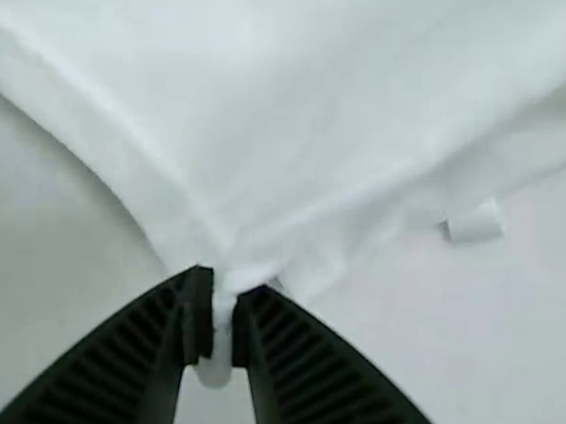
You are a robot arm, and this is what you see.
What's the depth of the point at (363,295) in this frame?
0.188 m.
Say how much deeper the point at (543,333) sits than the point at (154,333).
0.076 m.
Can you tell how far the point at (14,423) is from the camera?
0.085 m.
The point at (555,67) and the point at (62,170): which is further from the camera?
The point at (62,170).
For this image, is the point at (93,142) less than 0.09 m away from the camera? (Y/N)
N.
